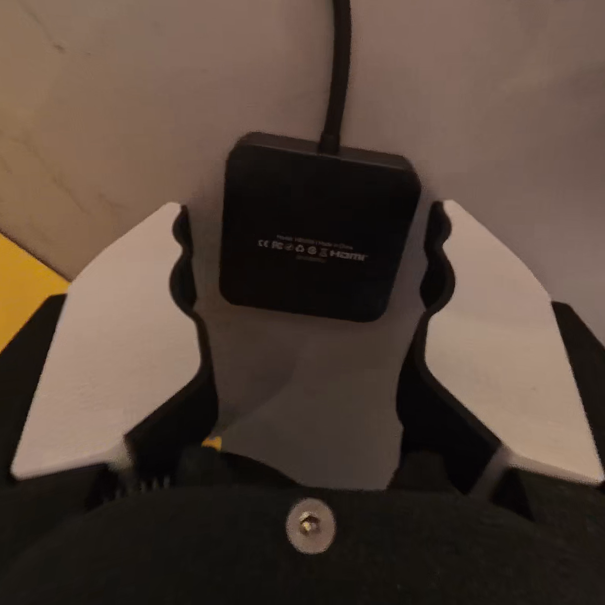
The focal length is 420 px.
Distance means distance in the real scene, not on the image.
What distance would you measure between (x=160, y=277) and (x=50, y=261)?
95 mm

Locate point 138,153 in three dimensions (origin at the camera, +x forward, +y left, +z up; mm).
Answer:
(134, 55, 50)

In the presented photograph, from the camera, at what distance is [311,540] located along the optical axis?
58mm

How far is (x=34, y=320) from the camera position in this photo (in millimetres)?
84

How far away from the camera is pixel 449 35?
107mm

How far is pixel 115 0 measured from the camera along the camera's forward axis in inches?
4.18

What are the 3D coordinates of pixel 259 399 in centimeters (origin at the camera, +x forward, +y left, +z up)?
(20.5, 2.0, -4.1)

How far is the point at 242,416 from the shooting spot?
0.213 meters

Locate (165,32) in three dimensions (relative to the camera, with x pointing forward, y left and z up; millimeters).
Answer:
(111, 40, 79)

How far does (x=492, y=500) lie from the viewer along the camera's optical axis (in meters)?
0.070

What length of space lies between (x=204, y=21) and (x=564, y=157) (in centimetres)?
11.9

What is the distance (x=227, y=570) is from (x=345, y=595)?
13mm

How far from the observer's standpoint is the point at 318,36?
0.359 feet

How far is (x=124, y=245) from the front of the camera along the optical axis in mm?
103

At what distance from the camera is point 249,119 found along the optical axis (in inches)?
4.94
